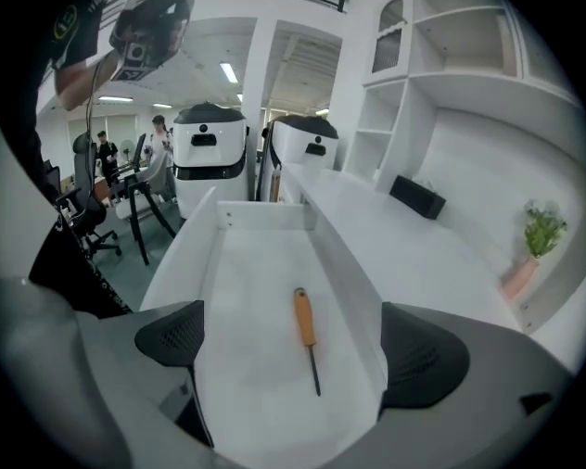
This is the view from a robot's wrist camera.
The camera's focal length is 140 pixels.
Looking at the surface at x=224, y=176 and the surface at x=286, y=349, the one further back is the surface at x=224, y=176.
The distance between the lens and the surface at x=350, y=251 is 0.189 metres.
Between the surface at x=273, y=240 and the surface at x=311, y=284, the one that comes first in depth is the surface at x=311, y=284.
The Euclidean distance from the surface at x=286, y=349 to the surface at x=182, y=152 measures 1.094 metres.
From the viewpoint of this photo, the surface at x=182, y=152 is 0.670 metres away.
The distance between the lens and the surface at x=210, y=264 is 0.259 metres.
